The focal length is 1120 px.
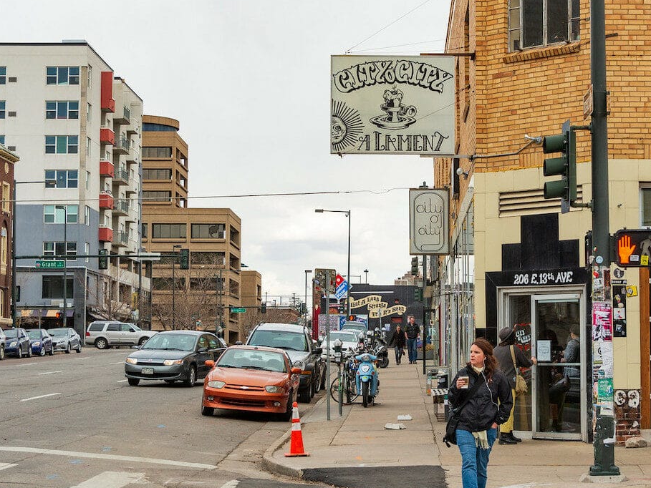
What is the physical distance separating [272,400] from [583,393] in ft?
24.5

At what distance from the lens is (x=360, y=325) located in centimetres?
6179

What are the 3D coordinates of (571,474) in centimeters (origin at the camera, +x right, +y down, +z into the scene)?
(283, 266, 1268)

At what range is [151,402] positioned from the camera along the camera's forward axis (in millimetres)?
23863

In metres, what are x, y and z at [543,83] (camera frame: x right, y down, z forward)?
(3.24, -2.40, 16.45)

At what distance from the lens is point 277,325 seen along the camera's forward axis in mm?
29179

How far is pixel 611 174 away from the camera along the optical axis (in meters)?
15.7

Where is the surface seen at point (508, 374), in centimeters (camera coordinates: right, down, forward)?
(258, 184, 1560)

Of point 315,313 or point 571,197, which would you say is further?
point 315,313

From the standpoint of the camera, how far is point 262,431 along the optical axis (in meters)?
20.1

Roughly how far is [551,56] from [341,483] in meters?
7.28

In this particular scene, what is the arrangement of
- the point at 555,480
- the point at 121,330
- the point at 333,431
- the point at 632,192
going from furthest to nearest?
the point at 121,330, the point at 333,431, the point at 632,192, the point at 555,480

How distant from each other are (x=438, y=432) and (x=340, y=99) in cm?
566

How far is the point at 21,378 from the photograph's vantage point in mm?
31582

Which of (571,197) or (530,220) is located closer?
(571,197)

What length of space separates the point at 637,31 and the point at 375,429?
7.91 meters

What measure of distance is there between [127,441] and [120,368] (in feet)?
74.1

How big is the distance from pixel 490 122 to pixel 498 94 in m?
0.45

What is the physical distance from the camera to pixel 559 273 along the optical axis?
16027 millimetres

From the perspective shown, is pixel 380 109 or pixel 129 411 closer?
pixel 380 109

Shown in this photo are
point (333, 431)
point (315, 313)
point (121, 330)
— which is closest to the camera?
point (333, 431)

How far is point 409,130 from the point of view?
58.4ft

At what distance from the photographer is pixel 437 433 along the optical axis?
18173 millimetres
